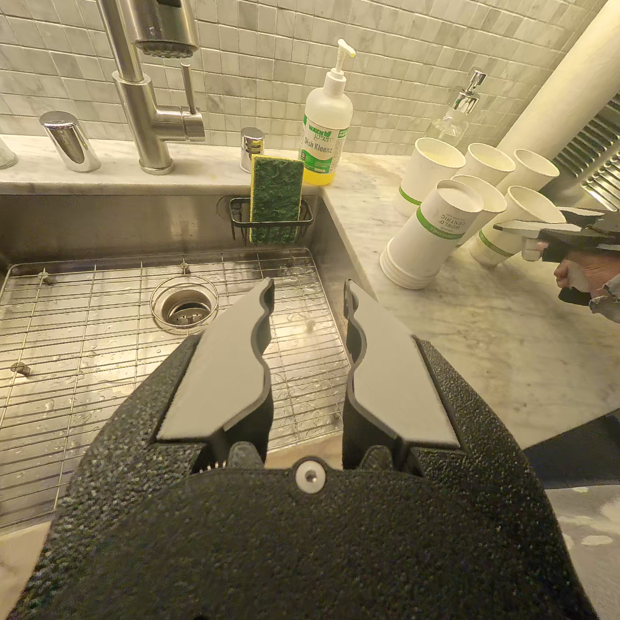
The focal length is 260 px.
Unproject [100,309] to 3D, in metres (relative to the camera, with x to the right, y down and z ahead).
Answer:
(-0.377, -0.001, 0.468)

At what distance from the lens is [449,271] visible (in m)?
0.447

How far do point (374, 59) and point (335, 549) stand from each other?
646mm

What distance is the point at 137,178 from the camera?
41.6cm

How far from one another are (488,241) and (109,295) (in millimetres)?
688

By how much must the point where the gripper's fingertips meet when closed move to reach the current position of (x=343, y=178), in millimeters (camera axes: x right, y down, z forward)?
(68, -256, 381)

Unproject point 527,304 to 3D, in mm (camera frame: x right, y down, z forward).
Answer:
(370, -8, 441)

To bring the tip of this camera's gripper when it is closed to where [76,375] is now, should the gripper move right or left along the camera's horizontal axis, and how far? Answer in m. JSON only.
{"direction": "left", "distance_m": 0.366}

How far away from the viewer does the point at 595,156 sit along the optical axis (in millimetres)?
558

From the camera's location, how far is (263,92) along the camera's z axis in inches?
17.94

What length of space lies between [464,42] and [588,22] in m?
0.266

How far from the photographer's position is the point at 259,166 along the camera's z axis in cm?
43.1

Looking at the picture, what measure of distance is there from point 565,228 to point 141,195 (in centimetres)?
63.7

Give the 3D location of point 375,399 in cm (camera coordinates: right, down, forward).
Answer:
(1.8, 2.5, 7.2)

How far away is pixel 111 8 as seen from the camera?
0.941 feet

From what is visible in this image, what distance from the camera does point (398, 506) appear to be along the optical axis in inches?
1.88

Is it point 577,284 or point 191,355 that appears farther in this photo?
point 577,284

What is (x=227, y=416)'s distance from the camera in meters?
0.067

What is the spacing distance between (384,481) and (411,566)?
12 millimetres

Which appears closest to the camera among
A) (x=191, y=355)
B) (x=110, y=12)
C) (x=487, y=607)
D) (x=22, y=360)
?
(x=487, y=607)

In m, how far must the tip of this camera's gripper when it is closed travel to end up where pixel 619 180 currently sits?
0.781

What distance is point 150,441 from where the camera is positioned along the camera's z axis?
6.2cm

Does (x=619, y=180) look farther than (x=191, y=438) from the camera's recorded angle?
Yes

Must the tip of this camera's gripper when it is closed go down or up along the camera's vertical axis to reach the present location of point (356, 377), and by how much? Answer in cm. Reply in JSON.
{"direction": "down", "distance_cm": 3.5}

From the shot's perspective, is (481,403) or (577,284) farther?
(577,284)

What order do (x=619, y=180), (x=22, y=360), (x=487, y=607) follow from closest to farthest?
(x=487, y=607), (x=22, y=360), (x=619, y=180)

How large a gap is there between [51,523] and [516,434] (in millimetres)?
461
